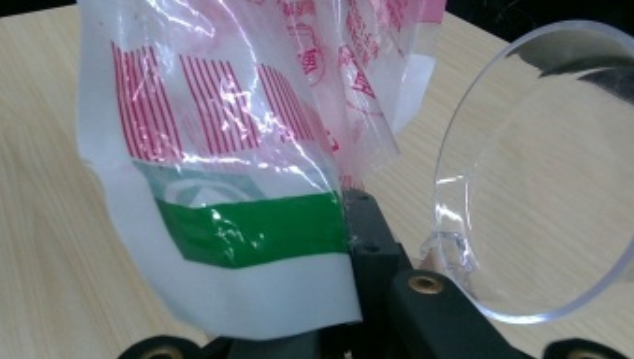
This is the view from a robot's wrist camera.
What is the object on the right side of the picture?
A clear, round plastic object
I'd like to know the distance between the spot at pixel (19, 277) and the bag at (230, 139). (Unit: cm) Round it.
23
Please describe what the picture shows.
The picture shows a black gripper at a white plastic package with red and green printing, with a clear, round plastic object to the right, above a light wood-grain surface.
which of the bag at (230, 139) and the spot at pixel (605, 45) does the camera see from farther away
spot at pixel (605, 45)
